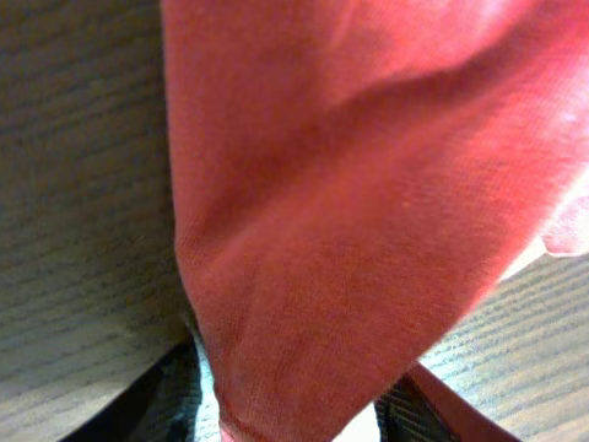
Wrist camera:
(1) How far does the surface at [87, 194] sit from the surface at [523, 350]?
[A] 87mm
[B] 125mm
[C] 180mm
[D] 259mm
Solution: B
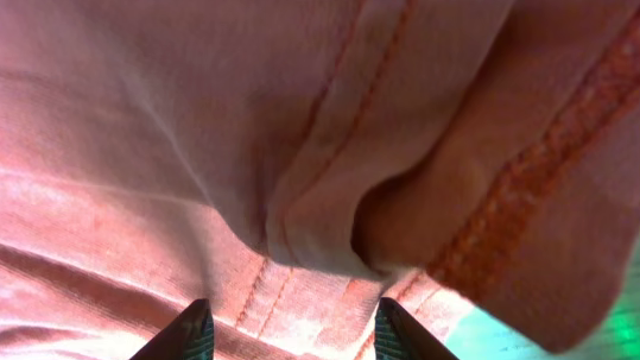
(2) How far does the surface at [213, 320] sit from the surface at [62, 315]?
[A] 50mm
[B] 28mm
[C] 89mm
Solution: A
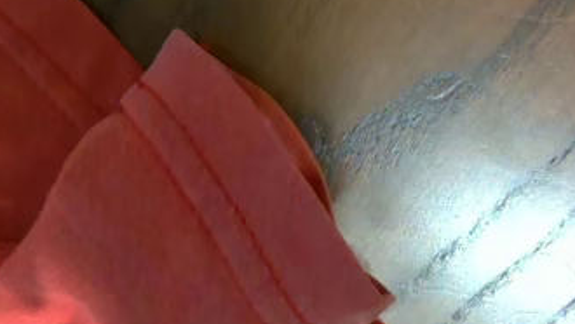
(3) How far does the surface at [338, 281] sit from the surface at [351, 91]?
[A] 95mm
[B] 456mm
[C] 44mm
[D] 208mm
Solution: C
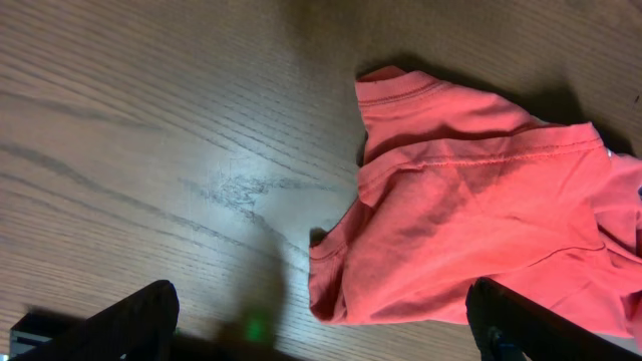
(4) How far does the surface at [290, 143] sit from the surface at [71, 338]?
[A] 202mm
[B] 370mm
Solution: A
